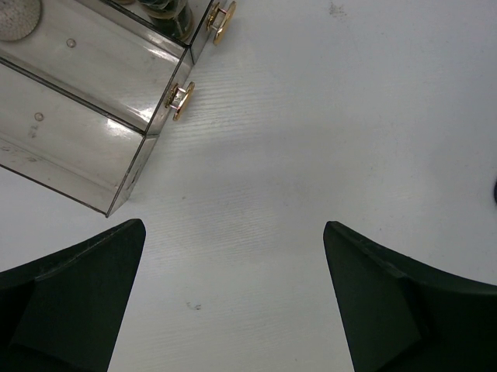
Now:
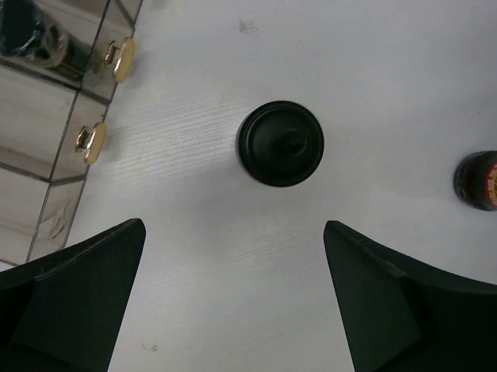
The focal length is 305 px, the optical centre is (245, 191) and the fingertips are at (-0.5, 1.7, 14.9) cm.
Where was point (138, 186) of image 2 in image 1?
[208, 150]
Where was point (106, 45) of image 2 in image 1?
[213, 7]
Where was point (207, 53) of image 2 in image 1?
[295, 30]
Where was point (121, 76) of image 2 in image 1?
[219, 39]
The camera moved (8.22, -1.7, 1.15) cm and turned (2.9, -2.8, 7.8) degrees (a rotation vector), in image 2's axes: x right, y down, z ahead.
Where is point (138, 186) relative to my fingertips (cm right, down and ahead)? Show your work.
Match in image 1: (208, 150)
Lens distortion: small
With the camera's turn undone = (208, 150) rotated by (-2.9, 2.8, -7.8) degrees = (219, 170)
Shift in x = 219 - 138 = 81 px
Pixels from centre = 219 - 245 = -26 px
Depth = (focal length * move right - pixels from centre * move ahead) / shift = (305 * 8.22 - (-26) * 1.15) / 81 = (2507.1 - (-29.9)) / 81 = 2537 / 81 = 31.3 cm
Right of the camera = (x - centre x) * depth / focal length = (138 - 245) * 31.3 / 305 = -11.0 cm
Down from the camera = (y - centre y) * depth / focal length = (186 - 191) * 31.3 / 305 = -0.5 cm
Offset = (right, down, depth) - fingertips = (-11.0, -0.5, 31.3) - (-0.5, 1.7, 14.9) = (-10.5, -2.2, 16.4) cm
Between the fingers? no
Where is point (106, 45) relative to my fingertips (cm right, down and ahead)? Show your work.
Match in image 1: (213, 7)
Lens distortion: small
With the camera's turn undone = (213, 7) rotated by (-2.9, 2.8, -7.8) degrees = (206, 33)
Shift in x = 206 - 106 = 100 px
Pixels from centre = 206 - 245 = -39 px
Depth = (focal length * move right - pixels from centre * move ahead) / shift = (305 * 8.22 - (-39) * 1.15) / 100 = (2507.1 - (-44.85)) / 100 = 2551.95 / 100 = 25.5 cm
Right of the camera ≈ -11.8 cm
Down from the camera ≈ -12.4 cm
Offset = (right, down, depth) - fingertips = (-11.8, -12.4, 25.5) - (-0.5, 1.7, 14.9) = (-11.3, -14.1, 10.6) cm
Between the fingers? no
